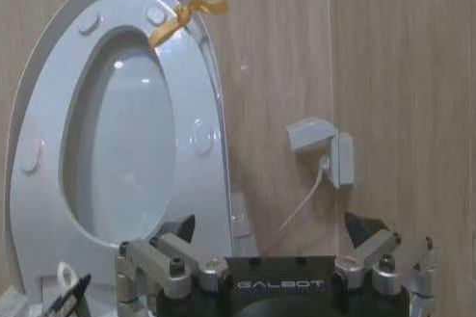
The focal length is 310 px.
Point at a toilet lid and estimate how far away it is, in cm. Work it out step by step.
Pixel: (118, 147)
Opposite edges: (9, 139), (223, 123)
Size in the image = √((223 - 9)² + (139 - 123)²) = 215 px
True size ≈ 38.1 cm
Depth = focal length · true size / size in the image = 310 · 38.1 / 215 = 54.9 cm
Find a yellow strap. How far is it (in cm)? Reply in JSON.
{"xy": [182, 10], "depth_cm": 57.1}
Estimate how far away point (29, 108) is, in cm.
54.9
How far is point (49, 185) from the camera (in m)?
0.52
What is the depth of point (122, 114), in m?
0.60
